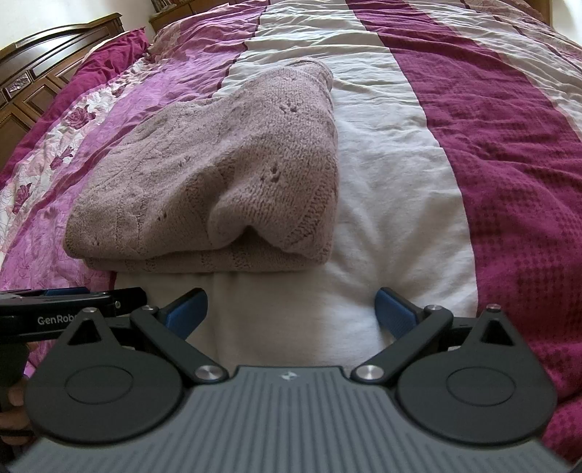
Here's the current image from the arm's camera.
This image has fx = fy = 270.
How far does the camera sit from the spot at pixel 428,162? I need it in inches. ~6.9 inches
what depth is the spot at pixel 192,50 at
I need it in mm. ~733 millimeters
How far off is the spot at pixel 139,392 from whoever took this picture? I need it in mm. ~44 millimeters
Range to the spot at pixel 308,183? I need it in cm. ~12.6 centimeters
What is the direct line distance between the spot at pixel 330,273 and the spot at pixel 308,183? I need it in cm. ~5.9 centimeters
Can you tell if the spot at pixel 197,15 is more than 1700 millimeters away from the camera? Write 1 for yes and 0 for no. 0
